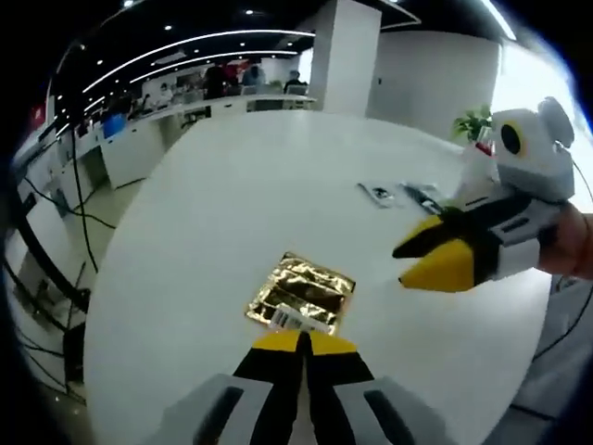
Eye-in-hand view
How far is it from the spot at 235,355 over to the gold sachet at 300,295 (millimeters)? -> 64 millimeters
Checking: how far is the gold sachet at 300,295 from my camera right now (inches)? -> 5.5 inches
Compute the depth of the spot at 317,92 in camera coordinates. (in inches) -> 86.1 inches
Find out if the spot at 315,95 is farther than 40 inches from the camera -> Yes
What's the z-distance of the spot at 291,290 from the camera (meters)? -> 0.143 meters
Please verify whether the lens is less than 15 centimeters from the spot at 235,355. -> Yes
